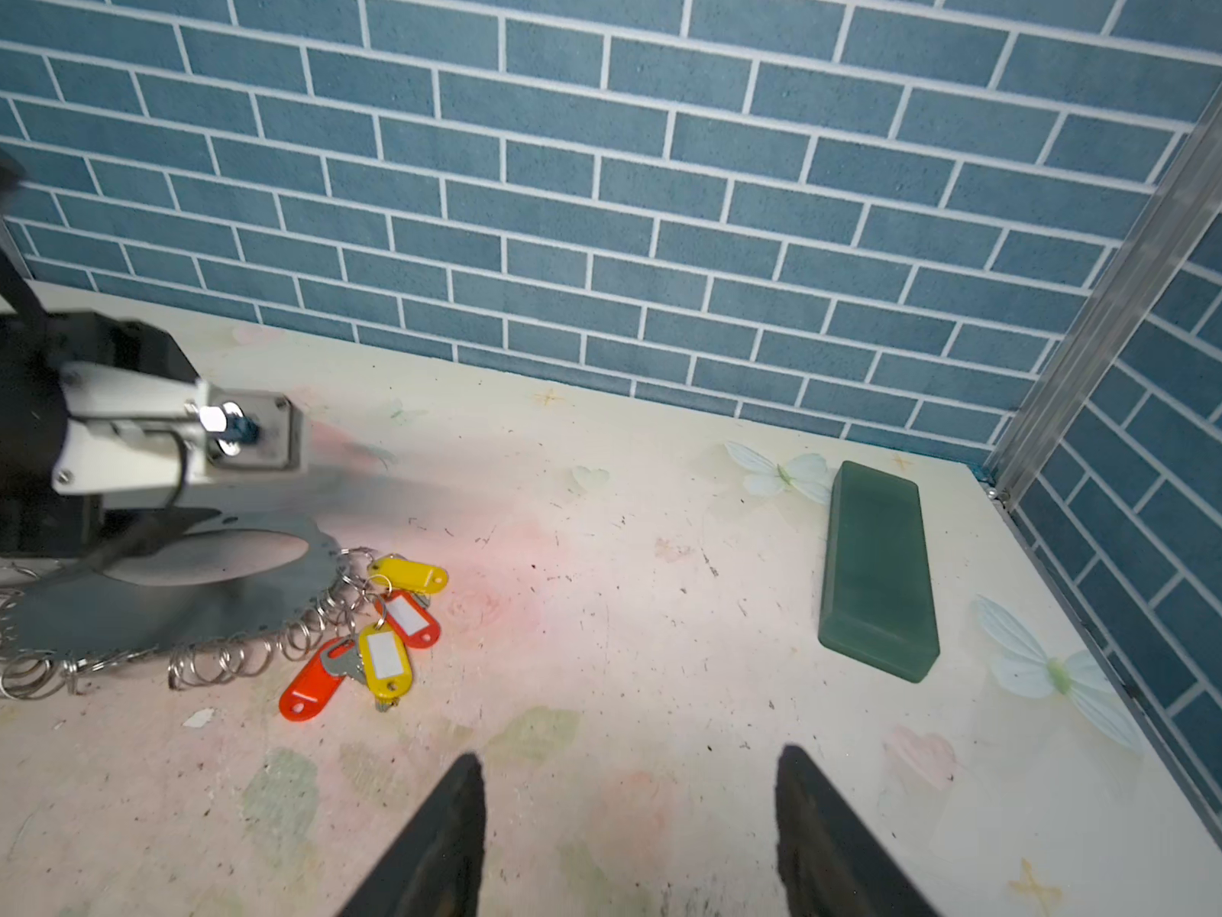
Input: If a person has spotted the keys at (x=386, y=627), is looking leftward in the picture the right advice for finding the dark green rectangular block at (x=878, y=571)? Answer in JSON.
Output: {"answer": "no"}
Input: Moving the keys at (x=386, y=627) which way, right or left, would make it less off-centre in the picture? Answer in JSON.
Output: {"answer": "right"}
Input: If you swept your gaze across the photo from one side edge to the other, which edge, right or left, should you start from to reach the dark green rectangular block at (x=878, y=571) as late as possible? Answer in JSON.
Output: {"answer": "left"}
